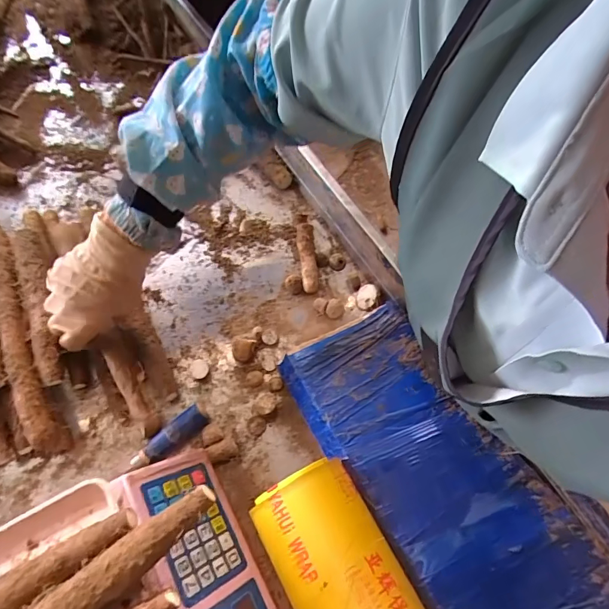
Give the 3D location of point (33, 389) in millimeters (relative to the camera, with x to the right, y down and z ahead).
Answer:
(-306, 96, 473)

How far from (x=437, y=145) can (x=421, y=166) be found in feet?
0.06

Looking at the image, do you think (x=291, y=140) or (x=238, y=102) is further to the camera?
(x=291, y=140)

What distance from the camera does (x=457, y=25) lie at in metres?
0.20

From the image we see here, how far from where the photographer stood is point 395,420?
1.501 feet

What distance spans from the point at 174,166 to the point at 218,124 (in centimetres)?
5.8

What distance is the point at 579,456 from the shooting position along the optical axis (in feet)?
0.79

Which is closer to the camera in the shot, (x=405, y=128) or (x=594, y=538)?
(x=405, y=128)

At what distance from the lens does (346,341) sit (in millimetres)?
496

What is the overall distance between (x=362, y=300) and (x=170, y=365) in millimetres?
265

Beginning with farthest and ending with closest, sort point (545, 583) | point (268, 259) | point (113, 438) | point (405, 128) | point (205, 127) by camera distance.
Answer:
1. point (268, 259)
2. point (113, 438)
3. point (545, 583)
4. point (205, 127)
5. point (405, 128)

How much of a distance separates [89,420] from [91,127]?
0.53 meters

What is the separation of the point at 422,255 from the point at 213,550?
34.0 cm

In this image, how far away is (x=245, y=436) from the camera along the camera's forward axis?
49.8 centimetres

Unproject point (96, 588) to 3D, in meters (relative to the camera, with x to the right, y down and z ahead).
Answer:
(-0.147, 0.201, 0.296)

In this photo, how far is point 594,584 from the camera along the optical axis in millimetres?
393

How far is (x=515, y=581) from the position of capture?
39.5 cm

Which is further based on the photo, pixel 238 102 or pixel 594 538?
pixel 594 538

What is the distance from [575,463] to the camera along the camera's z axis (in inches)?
9.64

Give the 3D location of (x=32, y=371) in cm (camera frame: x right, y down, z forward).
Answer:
(-31.0, 7.7, 47.7)

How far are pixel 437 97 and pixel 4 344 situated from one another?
0.53 metres

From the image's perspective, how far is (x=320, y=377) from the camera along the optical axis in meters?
0.48

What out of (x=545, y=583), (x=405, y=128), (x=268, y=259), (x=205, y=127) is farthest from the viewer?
(x=268, y=259)
